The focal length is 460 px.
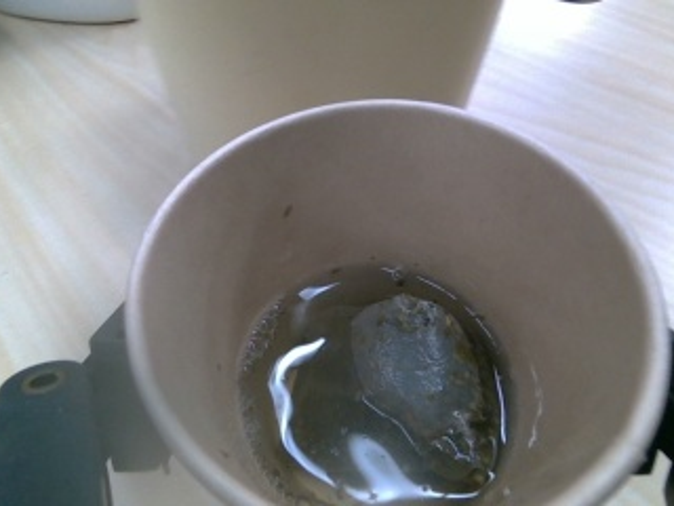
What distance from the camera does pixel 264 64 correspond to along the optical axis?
0.136 metres

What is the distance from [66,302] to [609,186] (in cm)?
23.8

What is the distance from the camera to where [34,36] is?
31.0cm

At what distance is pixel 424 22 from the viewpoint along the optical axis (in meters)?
0.135

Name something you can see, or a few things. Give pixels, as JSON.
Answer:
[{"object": "paper cup", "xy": [394, 306]}]

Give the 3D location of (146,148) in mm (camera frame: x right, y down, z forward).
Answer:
(-99, -54, 233)

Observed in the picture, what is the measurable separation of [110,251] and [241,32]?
11.4 cm

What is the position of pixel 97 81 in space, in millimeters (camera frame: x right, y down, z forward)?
(-147, -105, 273)

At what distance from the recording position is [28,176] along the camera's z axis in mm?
222

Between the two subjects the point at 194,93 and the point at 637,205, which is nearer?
the point at 194,93

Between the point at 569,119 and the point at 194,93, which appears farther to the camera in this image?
the point at 569,119

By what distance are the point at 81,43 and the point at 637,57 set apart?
35.3 centimetres

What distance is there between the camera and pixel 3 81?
27.6 centimetres

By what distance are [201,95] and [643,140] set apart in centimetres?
21.1

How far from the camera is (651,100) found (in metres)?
0.249

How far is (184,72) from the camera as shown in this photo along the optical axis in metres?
0.149

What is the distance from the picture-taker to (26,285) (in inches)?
7.18

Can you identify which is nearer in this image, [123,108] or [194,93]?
[194,93]
